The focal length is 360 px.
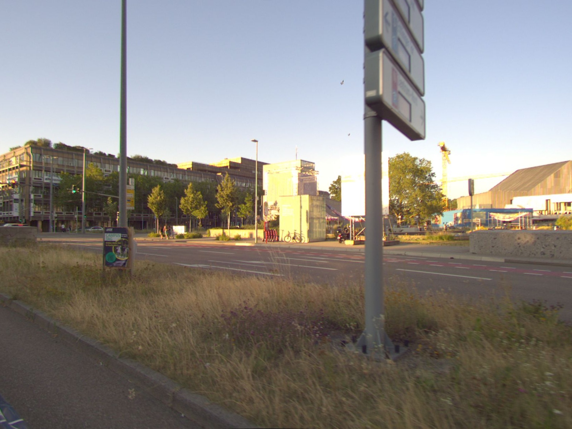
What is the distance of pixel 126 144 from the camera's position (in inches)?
311

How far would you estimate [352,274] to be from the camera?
10606 millimetres

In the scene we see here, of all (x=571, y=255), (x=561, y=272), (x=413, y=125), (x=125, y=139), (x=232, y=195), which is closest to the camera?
(x=413, y=125)

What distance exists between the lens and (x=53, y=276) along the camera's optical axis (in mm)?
7902

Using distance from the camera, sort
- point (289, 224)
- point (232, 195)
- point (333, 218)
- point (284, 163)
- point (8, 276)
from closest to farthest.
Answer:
point (8, 276) < point (289, 224) < point (232, 195) < point (333, 218) < point (284, 163)

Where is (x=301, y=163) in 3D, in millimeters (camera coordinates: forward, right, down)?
(66539, 2814, -9201)

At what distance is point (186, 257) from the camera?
15.8 m

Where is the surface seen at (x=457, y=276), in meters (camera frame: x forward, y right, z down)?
(11.06, 5.17, 1.82)

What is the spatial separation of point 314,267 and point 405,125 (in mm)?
9119

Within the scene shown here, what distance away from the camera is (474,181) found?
22755 mm

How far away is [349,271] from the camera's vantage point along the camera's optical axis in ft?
37.2

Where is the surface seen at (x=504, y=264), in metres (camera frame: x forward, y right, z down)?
(16.62, 9.85, 2.17)

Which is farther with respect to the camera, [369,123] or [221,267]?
[221,267]

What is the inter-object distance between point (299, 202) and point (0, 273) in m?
25.7

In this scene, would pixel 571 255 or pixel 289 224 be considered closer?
pixel 571 255

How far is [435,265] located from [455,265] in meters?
0.82

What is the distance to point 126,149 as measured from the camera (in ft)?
25.6

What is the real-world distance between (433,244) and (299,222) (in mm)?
11191

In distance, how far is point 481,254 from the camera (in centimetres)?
2105

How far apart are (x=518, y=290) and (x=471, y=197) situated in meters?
15.4

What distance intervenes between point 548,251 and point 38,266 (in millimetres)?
22561

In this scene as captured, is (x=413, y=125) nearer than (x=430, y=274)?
Yes

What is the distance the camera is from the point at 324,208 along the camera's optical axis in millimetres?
33746
